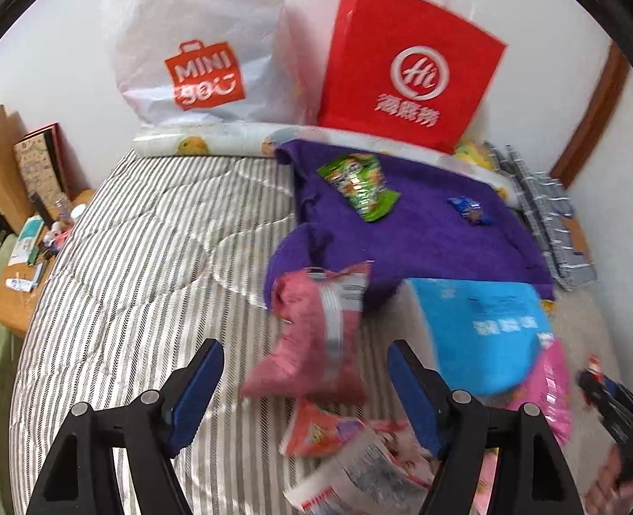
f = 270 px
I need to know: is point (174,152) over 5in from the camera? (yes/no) Yes.
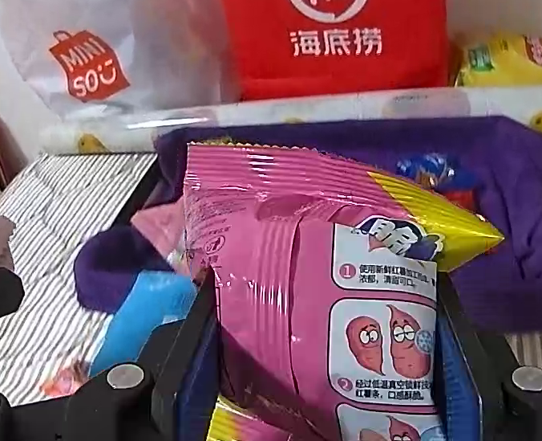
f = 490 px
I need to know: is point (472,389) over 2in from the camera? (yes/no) Yes.
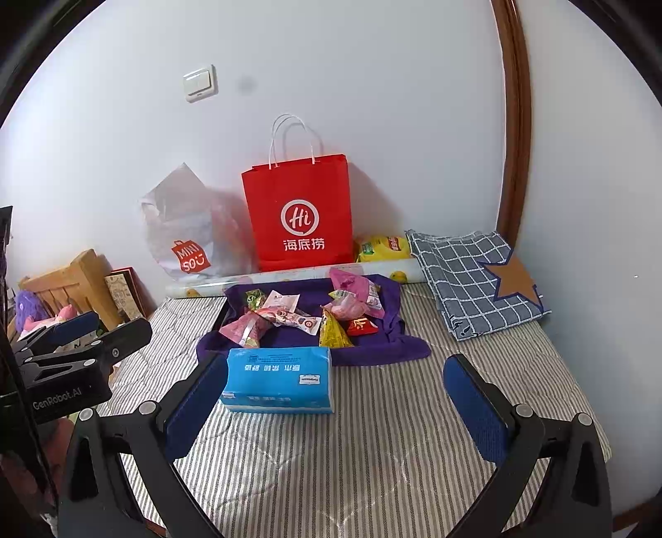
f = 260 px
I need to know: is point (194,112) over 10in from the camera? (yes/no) Yes.
